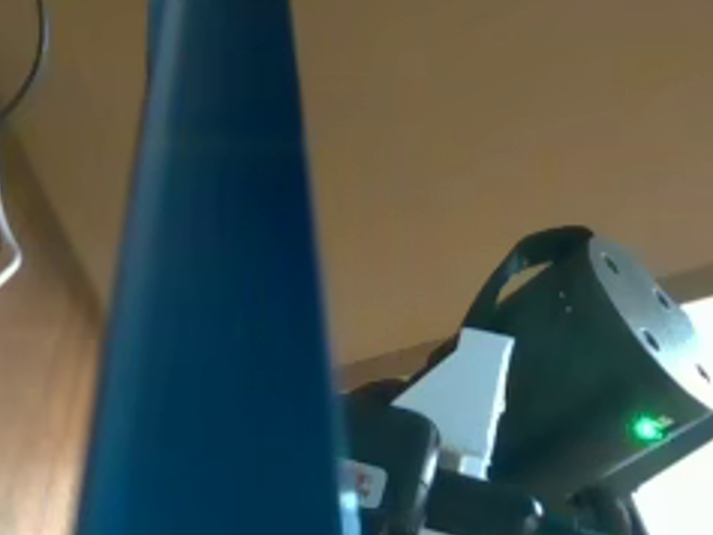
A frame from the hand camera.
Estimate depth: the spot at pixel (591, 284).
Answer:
~10.3 in.
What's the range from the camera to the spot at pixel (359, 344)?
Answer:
~41.4 in.
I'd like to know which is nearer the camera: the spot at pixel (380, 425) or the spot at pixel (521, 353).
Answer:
The spot at pixel (380, 425).
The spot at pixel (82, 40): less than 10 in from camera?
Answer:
No.
